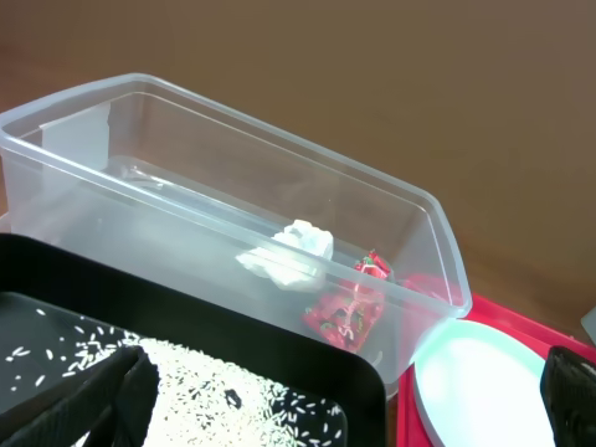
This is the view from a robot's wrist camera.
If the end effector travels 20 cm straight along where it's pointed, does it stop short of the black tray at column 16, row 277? Nope.
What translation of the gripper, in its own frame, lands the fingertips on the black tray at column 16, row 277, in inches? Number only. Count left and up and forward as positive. [+8.4, -2.8, +5.6]
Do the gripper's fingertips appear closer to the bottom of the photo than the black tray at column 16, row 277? Yep.
